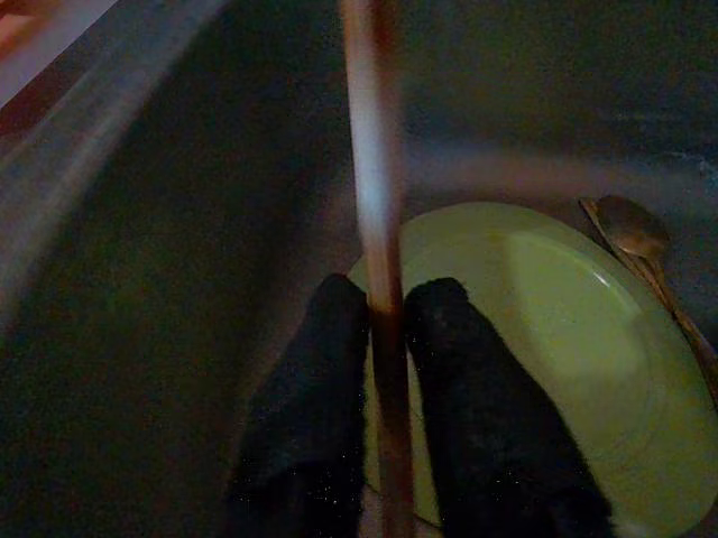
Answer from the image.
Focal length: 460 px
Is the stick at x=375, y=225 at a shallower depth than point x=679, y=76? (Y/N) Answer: Y
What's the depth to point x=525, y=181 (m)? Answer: ~0.33 m
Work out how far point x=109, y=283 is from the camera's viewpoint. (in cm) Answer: ~14 cm
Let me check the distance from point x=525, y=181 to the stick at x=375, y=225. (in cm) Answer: ~28 cm
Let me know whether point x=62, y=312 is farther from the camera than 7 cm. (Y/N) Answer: Y
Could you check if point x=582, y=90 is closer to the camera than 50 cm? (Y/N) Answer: Y
